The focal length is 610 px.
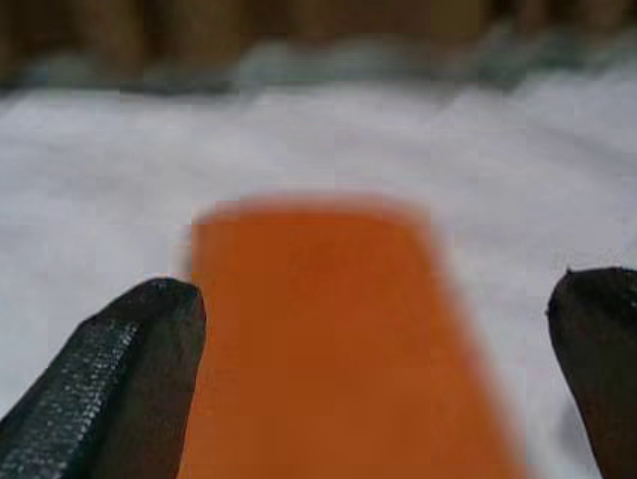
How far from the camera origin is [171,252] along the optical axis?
624 mm

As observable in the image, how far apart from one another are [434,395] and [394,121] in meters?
0.653

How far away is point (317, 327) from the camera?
0.372 metres

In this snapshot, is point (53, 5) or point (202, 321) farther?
point (53, 5)

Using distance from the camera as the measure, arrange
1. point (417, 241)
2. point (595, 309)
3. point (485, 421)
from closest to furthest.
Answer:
point (595, 309) → point (485, 421) → point (417, 241)

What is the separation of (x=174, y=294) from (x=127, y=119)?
89.1cm

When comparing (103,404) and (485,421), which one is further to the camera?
(485,421)

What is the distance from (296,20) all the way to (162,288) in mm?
938

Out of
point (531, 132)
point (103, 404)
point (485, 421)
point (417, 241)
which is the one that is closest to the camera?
point (103, 404)

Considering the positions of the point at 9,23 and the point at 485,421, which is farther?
the point at 9,23

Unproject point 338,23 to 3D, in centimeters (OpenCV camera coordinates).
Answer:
(3.3, -34.7, 97.2)

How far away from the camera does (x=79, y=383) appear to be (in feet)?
0.220

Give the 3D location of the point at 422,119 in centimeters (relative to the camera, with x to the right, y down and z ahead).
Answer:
(16.1, -18.6, 92.9)

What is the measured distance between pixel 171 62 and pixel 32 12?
0.213 metres

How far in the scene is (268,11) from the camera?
0.969 m

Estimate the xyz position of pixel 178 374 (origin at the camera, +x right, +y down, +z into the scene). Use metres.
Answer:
(-0.021, 0.020, 0.089)

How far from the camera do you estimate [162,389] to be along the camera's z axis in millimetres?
80

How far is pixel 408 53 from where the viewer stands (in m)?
0.990

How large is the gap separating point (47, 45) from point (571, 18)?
84.4cm

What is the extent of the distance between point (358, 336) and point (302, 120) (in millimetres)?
613

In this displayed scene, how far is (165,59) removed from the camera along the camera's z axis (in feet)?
3.158

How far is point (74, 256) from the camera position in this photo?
2.023ft

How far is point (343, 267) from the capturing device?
431 millimetres
